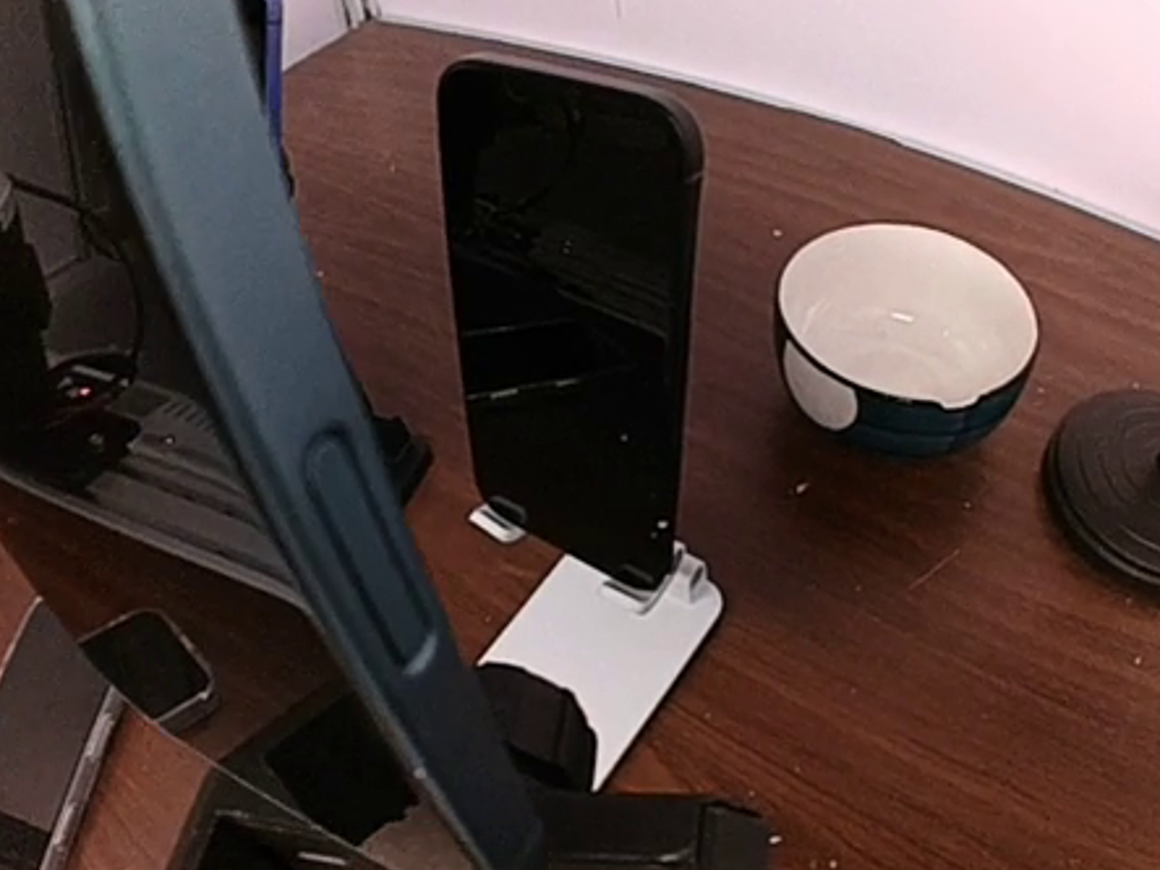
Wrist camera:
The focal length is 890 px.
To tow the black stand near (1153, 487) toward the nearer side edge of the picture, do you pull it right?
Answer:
yes
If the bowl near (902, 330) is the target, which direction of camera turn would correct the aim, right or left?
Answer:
right
